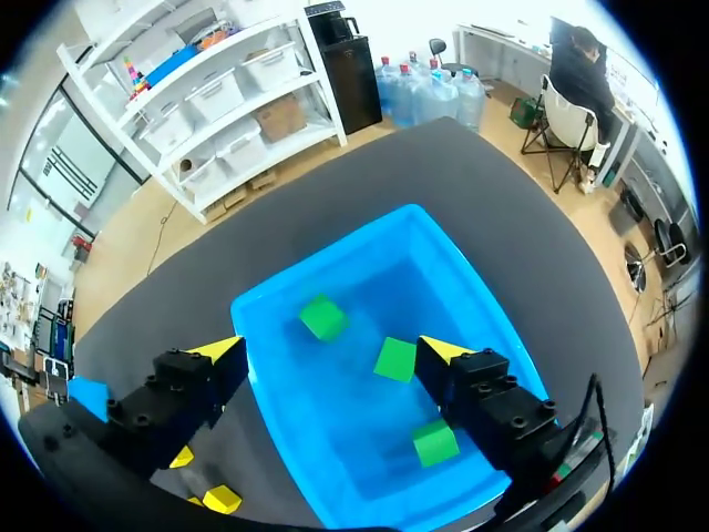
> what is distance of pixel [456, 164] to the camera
roughly 0.272m
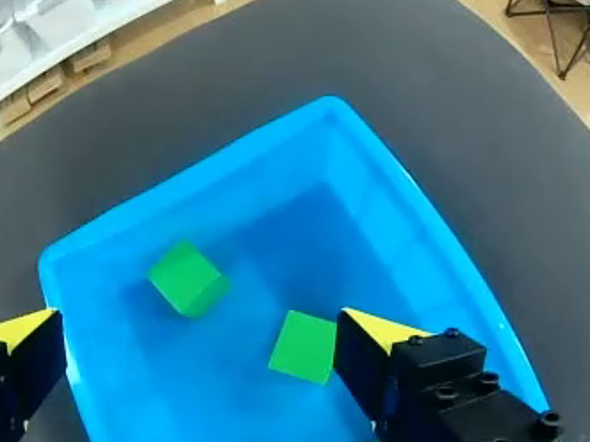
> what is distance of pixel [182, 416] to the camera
roughly 0.182m
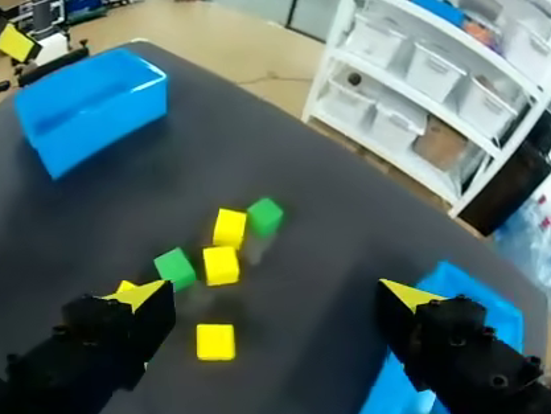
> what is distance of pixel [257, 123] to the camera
roughly 0.449m
